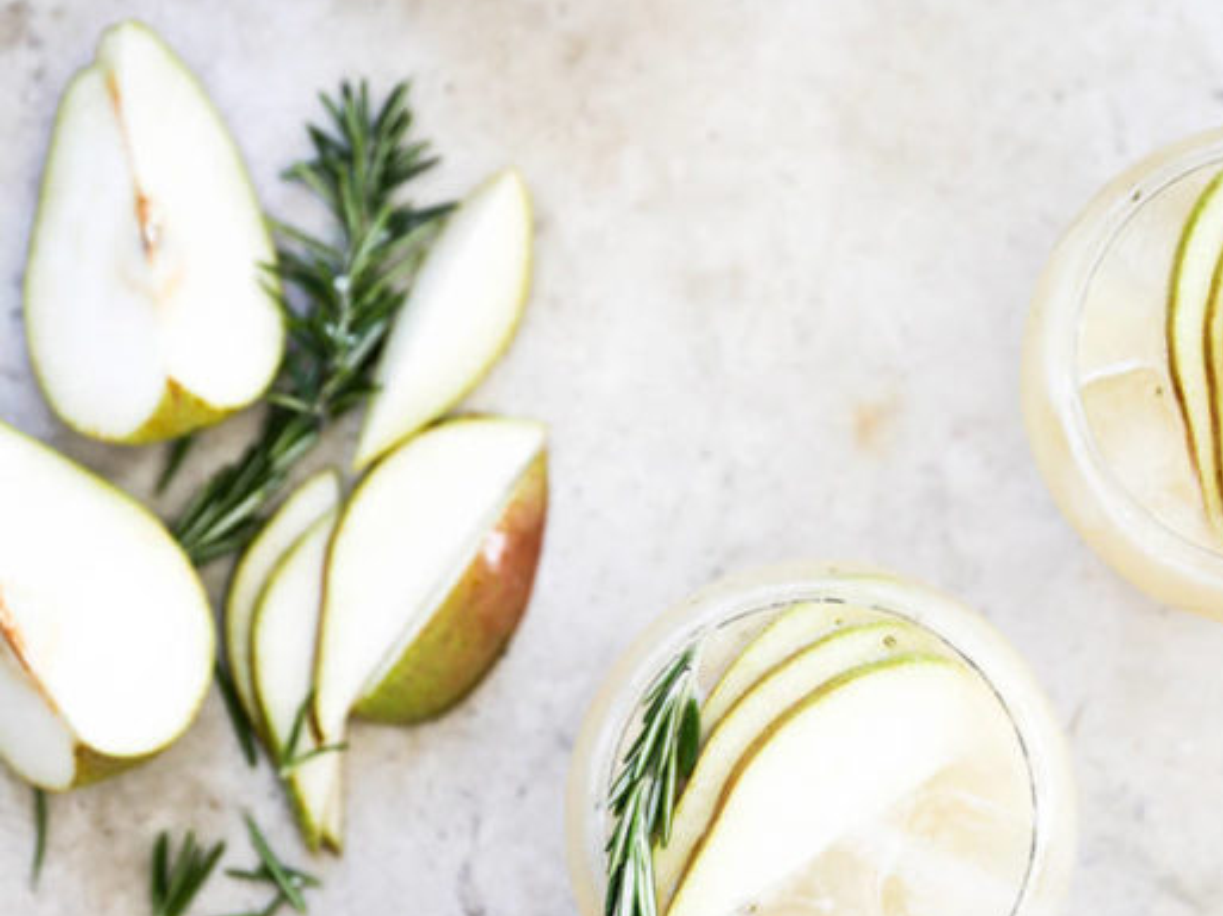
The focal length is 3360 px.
The distance from the camera to the rosemary sprig @ (327, 301) comes out to 0.717m.
The point at (220, 110) sits 0.728m from the camera.
The point at (907, 430) lies at roughly 0.723m from the camera.
The vector from the point at (220, 110) to the rosemary sprig @ (327, 301) has a length of 0.050m.
Going straight from the point at (907, 430) to the point at (103, 733) covers 0.179m.
The point at (249, 478) has a depth from the camera of 0.712m.
